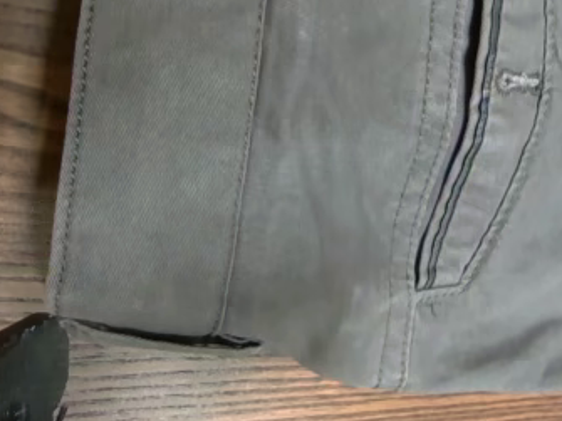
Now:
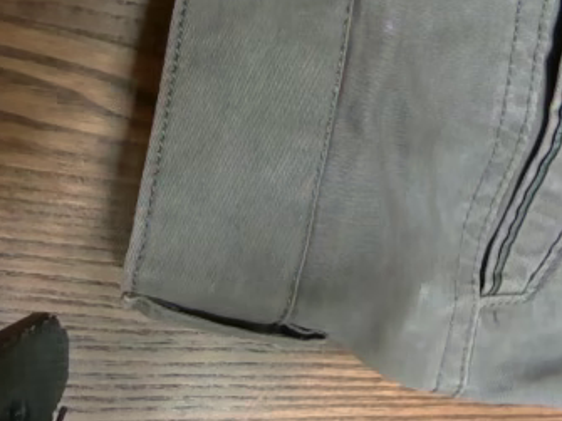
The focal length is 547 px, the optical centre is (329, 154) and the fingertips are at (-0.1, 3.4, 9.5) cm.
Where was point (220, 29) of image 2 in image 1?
[128, 45]
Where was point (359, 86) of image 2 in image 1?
[276, 94]
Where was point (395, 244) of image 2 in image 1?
[324, 247]
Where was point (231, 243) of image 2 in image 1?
[154, 260]
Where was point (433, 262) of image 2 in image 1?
[365, 262]
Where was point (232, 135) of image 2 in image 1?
[148, 151]
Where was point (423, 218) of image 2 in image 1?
[351, 220]
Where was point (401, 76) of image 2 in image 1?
[318, 81]
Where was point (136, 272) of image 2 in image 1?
[58, 296]
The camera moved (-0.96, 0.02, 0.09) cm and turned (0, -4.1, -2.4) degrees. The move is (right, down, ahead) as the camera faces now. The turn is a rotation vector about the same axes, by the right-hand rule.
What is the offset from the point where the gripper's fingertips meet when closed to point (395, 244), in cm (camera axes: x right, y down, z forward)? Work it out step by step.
Same point in image 1: (324, 247)
Lens distortion: small
Without the rotation = (324, 247) rotated by (0, 4.1, 2.4) degrees = (359, 248)
Parallax in x = 359 − 395 = -36 px
Pixels from centre = 359 − 329 = 30 px
Depth = (focal length × move right − pixels from centre × move ahead) / parallax = (547 × (-0.96) − 30 × 0.09) / (-36) = (-525.12 − 2.7) / (-36) = -527.82 / (-36) = 14.7 cm
Right of the camera = (x − centre x) × depth / focal length = (395 − 329) × 14.7 / 547 = 1.8 cm
Down from the camera = (y − centre y) × depth / focal length = (244 − 154) × 14.7 / 547 = 2.4 cm
From the fingertips = (right, down, depth) − fingertips = (1.8, 2.4, 14.7) − (-0.1, 3.4, 9.5) = (1.9, -1.0, 5.2) cm
Between the fingers? no
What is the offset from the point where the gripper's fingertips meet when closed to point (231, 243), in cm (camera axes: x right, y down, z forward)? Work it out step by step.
Same point in image 1: (154, 260)
Lens distortion: small
Without the rotation = (154, 260) rotated by (0, 4.1, 2.4) degrees = (192, 251)
Parallax in x = 192 − 231 = -39 px
Pixels from centre = 192 − 329 = -137 px
Depth = (focal length × move right − pixels from centre × move ahead) / parallax = (547 × (-0.96) − (-137) × 0.09) / (-39) = (-525.12 − (-12.33)) / (-39) = -512.79 / (-39) = 13.1 cm
Right of the camera = (x − centre x) × depth / focal length = (231 − 329) × 13.1 / 547 = -2.3 cm
Down from the camera = (y − centre y) × depth / focal length = (243 − 154) × 13.1 / 547 = 2.1 cm
From the fingertips = (right, down, depth) − fingertips = (-2.3, 2.1, 13.1) − (-0.1, 3.4, 9.5) = (-2.2, -1.3, 3.6) cm
Between the fingers? no
